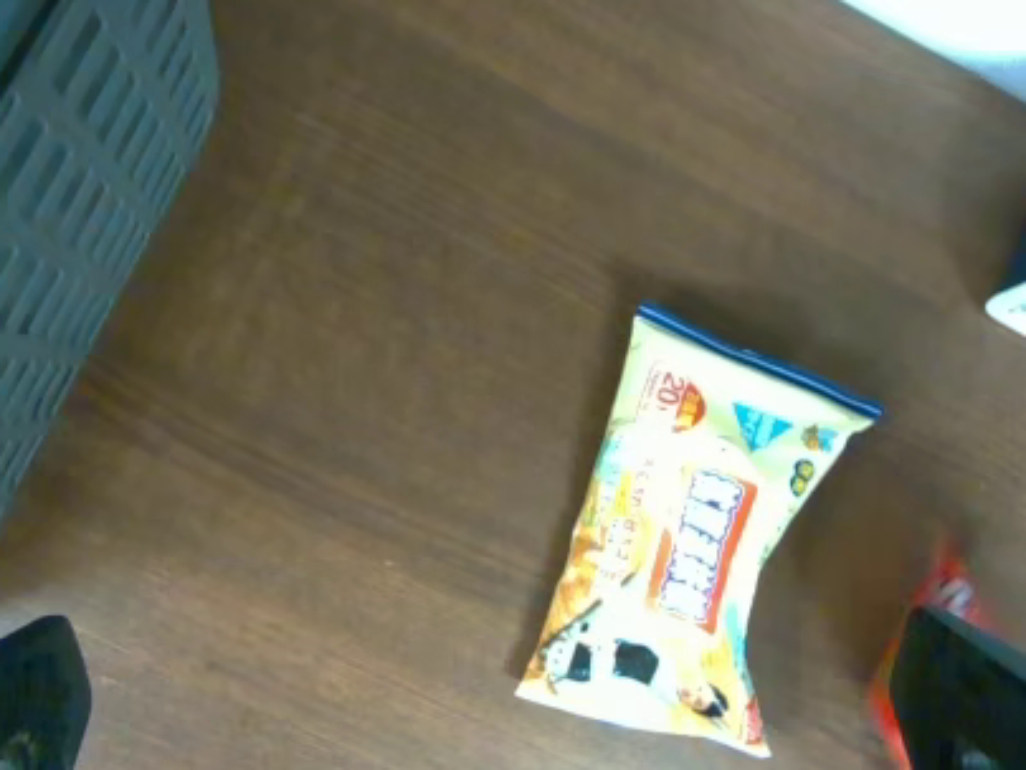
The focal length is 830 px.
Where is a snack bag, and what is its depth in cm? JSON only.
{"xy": [733, 426], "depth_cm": 43.4}
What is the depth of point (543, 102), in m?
0.484
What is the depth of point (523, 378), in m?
0.467
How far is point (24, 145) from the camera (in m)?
0.245
